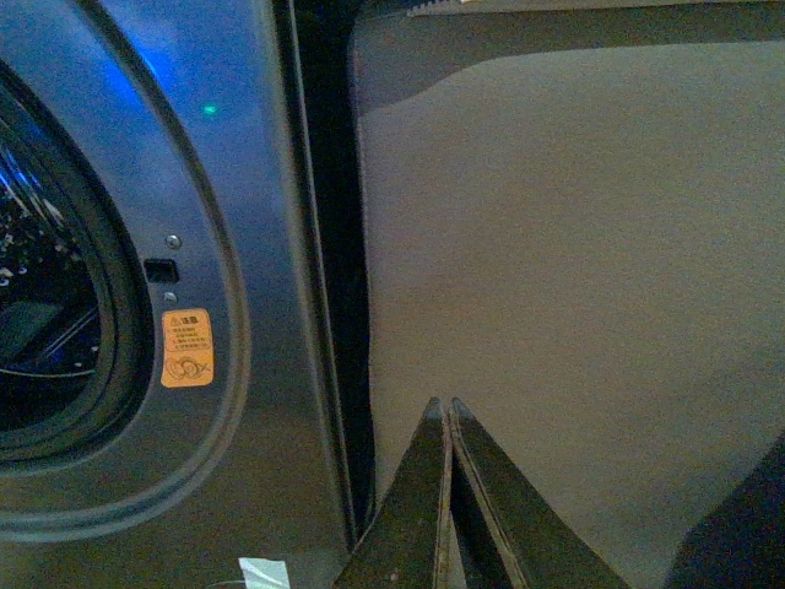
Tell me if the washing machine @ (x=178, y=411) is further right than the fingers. nope
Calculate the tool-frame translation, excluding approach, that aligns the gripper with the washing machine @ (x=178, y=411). left by 15.5 cm, then down by 16.2 cm
